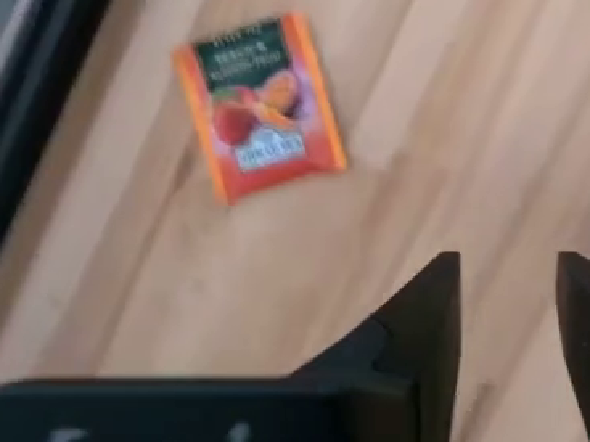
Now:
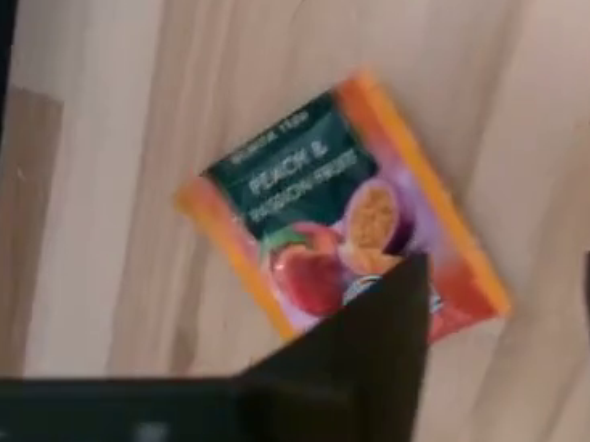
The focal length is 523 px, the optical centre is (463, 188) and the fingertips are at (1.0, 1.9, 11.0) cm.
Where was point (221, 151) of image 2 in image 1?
[209, 37]
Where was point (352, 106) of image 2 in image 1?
[287, 28]
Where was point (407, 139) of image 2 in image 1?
[312, 53]
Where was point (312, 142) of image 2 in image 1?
[258, 42]
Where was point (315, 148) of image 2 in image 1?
[259, 46]
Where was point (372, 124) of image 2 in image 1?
[295, 40]
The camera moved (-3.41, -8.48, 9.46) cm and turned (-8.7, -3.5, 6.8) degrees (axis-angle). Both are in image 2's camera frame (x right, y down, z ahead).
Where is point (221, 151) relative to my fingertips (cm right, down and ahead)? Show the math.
In image 1: (209, 37)
Lens distortion: small
Without the rotation = (209, 37) rotated by (8.7, 3.5, -6.8) degrees = (214, -17)
Shift in y = -17 − 151 = -168 px
Pixels from centre = -17 − 188 = -205 px
Depth = (focal length × move down − pixels from centre × move ahead) ÷ shift = (523 × (-8.48) − (-205) × 9.46) ÷ (-168) = (-4435.04 − (-1939.3)) ÷ (-168) = -2495.74 ÷ (-168) = 14.9 cm
Right of the camera = (x − centre x) × depth ÷ focal length = (221 − 463) × 14.9 ÷ 523 = -6.9 cm
Down from the camera = (y − centre y) × depth ÷ focal length = (151 − 188) × 14.9 ÷ 523 = -1.1 cm
From the fingertips = (right, down, depth) − fingertips = (-6.9, -1.1, 14.9) − (1.0, 1.9, 11.0) = (-7.9, -3.0, 3.9) cm
Between the fingers? no
